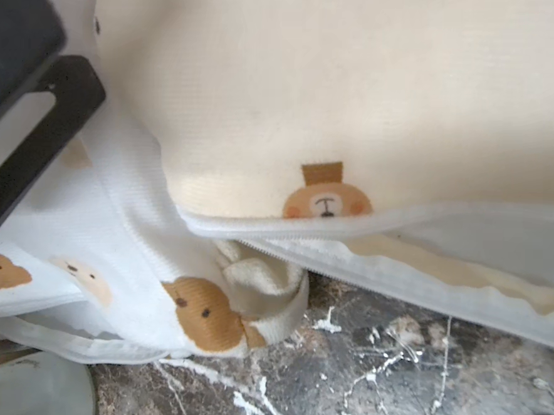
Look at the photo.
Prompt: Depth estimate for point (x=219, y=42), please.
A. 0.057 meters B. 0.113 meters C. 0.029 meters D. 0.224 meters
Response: B.

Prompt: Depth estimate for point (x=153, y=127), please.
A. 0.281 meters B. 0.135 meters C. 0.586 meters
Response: B.

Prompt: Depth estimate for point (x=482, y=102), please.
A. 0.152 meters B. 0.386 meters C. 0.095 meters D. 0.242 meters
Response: C.

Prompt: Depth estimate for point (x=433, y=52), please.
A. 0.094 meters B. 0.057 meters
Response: A.

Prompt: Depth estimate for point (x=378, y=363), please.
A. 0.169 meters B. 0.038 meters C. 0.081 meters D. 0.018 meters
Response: A.

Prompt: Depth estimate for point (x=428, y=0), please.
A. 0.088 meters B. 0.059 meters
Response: A.

